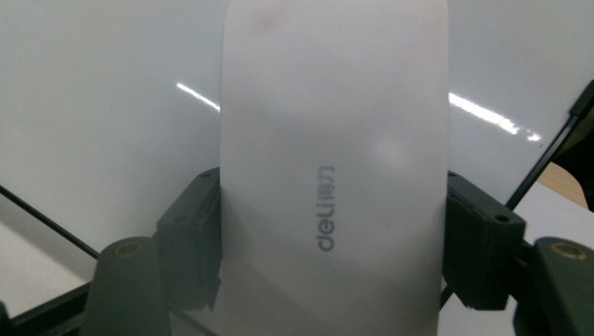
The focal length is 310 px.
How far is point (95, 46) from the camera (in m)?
0.12
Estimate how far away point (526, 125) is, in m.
0.10
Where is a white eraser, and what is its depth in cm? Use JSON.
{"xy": [335, 101], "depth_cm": 8.3}
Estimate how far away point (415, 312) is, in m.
0.09
